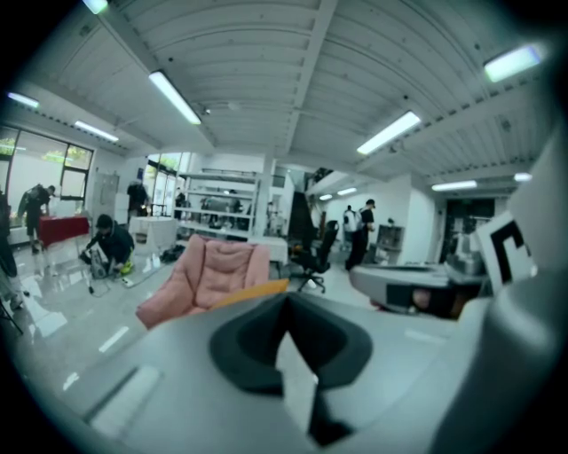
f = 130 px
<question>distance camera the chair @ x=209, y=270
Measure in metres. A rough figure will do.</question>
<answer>In this image, the depth of the chair @ x=209, y=270 is roughly 0.86 metres.</answer>
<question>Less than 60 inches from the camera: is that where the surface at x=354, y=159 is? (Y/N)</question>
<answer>N</answer>
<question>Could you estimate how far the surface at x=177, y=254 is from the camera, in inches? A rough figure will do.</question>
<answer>From the viewpoint of this photo, the surface at x=177, y=254 is 87 inches away.</answer>
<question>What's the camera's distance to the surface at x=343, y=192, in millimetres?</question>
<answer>The surface at x=343, y=192 appears at a camera distance of 5058 millimetres.</answer>
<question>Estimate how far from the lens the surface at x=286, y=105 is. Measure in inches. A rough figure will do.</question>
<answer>The depth of the surface at x=286, y=105 is 63 inches.</answer>
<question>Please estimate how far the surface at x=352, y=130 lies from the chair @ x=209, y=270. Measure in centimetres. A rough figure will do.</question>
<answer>The chair @ x=209, y=270 lies at a distance from the surface at x=352, y=130 of about 294 centimetres.</answer>
